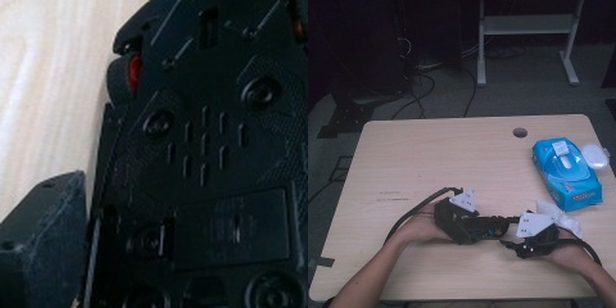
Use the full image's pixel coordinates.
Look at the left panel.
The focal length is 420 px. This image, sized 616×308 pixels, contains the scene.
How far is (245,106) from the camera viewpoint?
3.33 inches

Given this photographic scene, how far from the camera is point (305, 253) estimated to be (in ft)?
0.220

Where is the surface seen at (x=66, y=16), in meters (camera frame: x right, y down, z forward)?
(-0.033, -0.052, 0.162)

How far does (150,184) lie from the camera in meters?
0.087

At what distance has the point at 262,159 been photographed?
7.7 centimetres

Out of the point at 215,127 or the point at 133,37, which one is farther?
the point at 133,37

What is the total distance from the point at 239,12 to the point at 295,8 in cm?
1.3

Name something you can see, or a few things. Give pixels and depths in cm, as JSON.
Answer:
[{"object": "black toy car", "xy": [228, 180], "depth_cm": 7.9}]

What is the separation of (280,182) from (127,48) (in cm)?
6.1

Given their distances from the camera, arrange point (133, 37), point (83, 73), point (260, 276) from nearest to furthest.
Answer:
point (260, 276), point (133, 37), point (83, 73)

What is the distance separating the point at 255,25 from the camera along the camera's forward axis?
0.304ft

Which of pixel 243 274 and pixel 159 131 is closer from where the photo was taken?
pixel 243 274

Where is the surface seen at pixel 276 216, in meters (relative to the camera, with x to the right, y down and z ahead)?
(0.022, 0.011, 0.072)

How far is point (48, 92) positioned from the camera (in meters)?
0.147

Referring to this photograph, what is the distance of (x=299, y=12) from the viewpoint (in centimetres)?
9.0

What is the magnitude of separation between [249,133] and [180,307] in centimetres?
3.6

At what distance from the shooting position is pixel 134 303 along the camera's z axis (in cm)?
7.6
